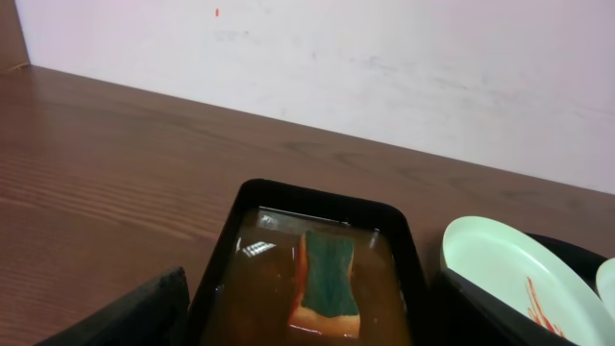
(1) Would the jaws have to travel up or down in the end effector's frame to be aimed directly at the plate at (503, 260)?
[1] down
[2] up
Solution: [1]
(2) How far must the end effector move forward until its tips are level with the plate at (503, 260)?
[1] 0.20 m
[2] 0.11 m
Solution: [1]
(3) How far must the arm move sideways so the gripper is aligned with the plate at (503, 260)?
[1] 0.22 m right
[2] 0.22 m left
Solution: [1]
